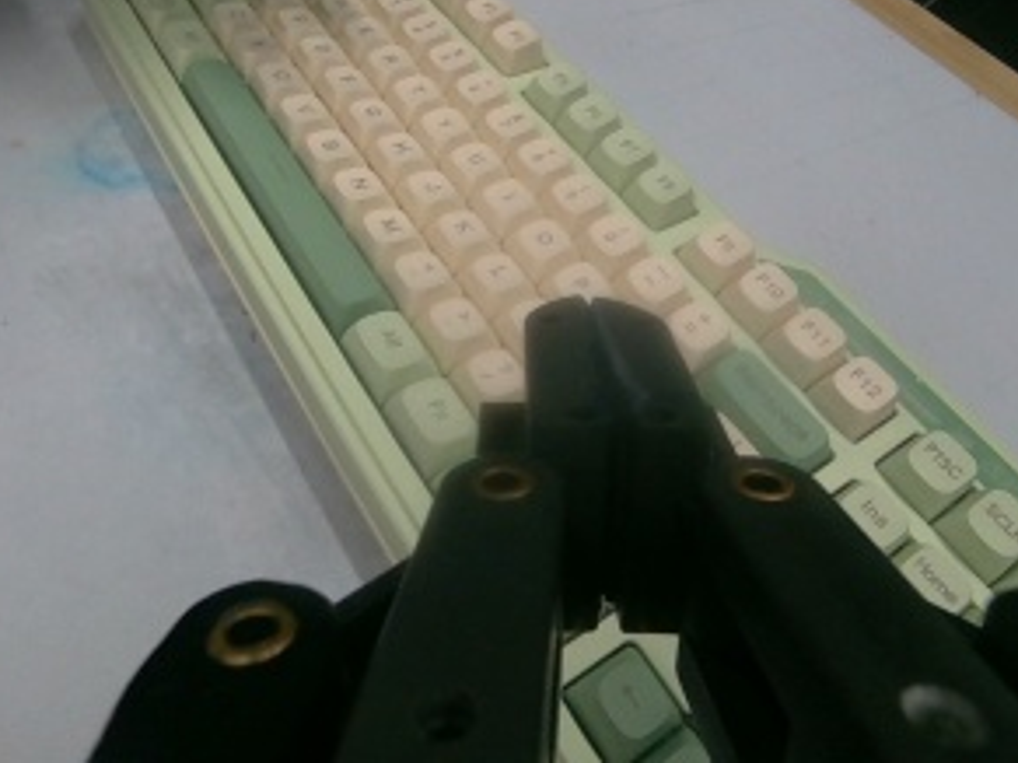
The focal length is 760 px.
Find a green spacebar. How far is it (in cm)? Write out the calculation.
Pixel: (320, 250)
Endpoints: (257, 208), (307, 175)
Apparent size = √((307 - 257)² + (208 - 175)²) = 60 px
Real size ≈ 1.7 cm
Distance from the camera = focal length × real size / apparent size = 760 × 1.7 / 60 = 21.5 cm
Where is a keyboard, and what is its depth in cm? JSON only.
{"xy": [428, 187], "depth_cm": 22.8}
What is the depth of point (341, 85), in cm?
25.0
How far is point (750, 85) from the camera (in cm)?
36.1
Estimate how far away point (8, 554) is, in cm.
17.1
